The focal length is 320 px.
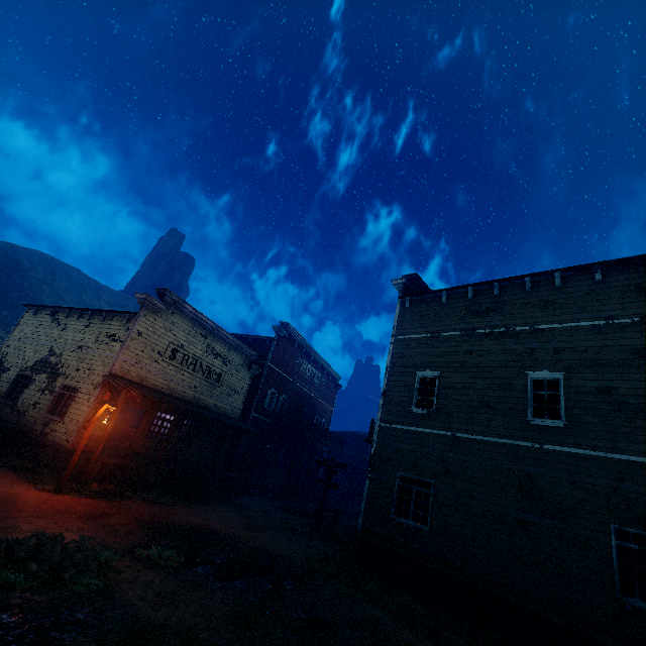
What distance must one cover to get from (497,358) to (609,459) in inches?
161

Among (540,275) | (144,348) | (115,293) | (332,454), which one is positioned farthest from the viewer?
(115,293)

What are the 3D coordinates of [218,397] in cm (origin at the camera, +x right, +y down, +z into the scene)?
(-668, 474, 2064)

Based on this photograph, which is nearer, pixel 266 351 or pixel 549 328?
pixel 549 328

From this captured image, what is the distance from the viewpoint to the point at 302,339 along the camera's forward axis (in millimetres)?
29891

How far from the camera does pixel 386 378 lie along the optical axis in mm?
14398

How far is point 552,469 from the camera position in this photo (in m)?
9.30

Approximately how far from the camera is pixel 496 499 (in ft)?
32.3

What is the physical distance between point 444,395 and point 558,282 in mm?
5664

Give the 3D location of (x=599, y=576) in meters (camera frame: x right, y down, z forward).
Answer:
(6.69, 6.16, 7.83)

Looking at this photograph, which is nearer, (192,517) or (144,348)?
(192,517)

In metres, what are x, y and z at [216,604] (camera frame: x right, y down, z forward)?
(-2.09, 5.52, 6.34)

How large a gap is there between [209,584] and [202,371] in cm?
1339

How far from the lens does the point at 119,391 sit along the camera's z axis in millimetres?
14766

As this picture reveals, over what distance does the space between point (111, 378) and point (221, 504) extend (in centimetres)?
790

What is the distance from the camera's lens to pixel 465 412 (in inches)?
456

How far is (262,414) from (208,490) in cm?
915

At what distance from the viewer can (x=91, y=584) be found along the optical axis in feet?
18.2

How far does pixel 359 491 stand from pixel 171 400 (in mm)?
22724

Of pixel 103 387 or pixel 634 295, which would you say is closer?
pixel 634 295

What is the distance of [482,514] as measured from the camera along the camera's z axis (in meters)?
9.88

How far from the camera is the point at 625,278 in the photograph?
1027 cm

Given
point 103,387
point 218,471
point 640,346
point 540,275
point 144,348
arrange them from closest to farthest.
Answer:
point 640,346 < point 540,275 < point 103,387 < point 144,348 < point 218,471
